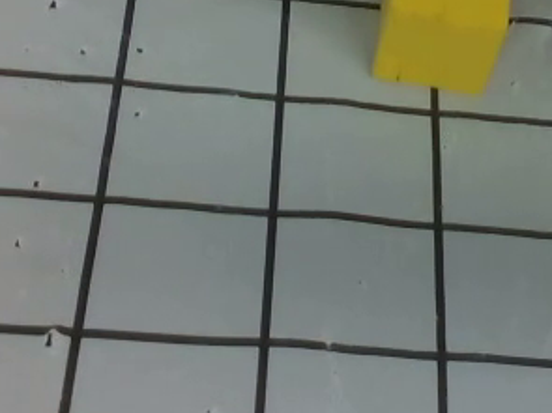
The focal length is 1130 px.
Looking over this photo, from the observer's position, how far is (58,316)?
31.1 cm

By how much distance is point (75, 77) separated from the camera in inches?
13.72

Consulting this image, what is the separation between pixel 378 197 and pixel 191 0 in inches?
3.61

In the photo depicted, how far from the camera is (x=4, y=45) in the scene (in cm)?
35.3

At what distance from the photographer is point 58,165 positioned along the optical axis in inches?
13.12

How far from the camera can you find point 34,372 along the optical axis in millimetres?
303

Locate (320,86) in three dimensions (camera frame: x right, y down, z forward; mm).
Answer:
(14, -38, 353)

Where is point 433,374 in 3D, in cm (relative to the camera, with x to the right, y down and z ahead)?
(4.3, 4.6, 30.8)

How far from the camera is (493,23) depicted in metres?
0.33

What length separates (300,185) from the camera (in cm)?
33.5

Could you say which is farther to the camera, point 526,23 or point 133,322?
point 526,23

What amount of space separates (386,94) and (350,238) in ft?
0.17

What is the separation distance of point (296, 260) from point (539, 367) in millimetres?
74

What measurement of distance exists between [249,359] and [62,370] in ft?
0.16

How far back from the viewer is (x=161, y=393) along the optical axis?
302 millimetres

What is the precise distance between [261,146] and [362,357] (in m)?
0.07

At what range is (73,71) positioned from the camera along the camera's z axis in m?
0.35

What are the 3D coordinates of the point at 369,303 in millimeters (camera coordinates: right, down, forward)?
(26, 27, 317)

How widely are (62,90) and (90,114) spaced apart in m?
0.01
